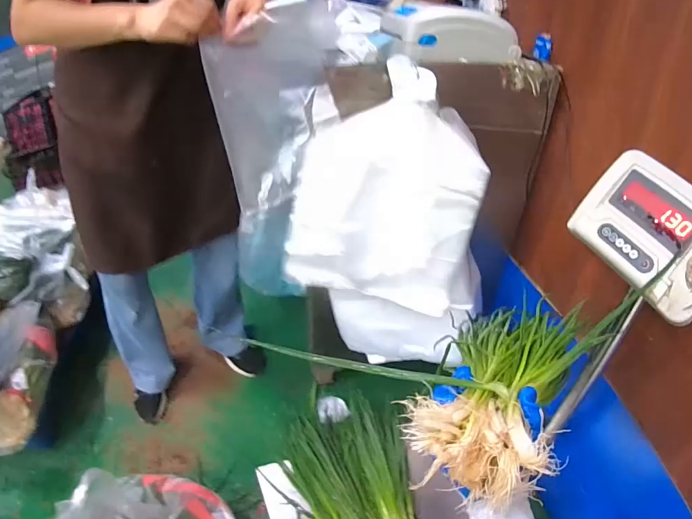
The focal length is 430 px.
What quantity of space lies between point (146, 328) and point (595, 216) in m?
0.999

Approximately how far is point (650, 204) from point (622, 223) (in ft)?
0.163

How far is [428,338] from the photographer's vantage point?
806 mm

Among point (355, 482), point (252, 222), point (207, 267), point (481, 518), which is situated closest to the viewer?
point (481, 518)

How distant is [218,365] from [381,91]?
973mm

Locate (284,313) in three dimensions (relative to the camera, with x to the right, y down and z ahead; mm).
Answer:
(-213, 186, 1472)

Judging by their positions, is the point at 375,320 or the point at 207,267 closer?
the point at 375,320

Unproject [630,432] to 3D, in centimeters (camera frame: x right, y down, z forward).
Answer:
(54.2, 31.2, 63.1)

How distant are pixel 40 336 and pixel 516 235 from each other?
1.283 m

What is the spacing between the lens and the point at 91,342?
1207 mm

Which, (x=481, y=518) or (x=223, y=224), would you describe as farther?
(x=223, y=224)

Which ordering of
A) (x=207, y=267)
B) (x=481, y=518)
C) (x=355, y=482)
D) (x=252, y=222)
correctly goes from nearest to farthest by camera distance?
1. (x=481, y=518)
2. (x=355, y=482)
3. (x=252, y=222)
4. (x=207, y=267)

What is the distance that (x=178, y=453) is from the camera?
1.007m

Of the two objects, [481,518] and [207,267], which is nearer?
[481,518]

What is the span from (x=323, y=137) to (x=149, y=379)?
0.844 m

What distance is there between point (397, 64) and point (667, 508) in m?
0.917

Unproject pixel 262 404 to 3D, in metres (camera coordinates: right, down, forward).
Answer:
(-0.252, 0.423, 1.195)

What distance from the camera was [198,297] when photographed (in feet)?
3.677

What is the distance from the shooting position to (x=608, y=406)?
702 millimetres

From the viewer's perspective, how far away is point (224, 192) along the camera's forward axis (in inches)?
34.50

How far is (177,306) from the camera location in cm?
146.3

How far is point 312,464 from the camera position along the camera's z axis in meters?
0.818

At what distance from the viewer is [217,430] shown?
1.093 metres
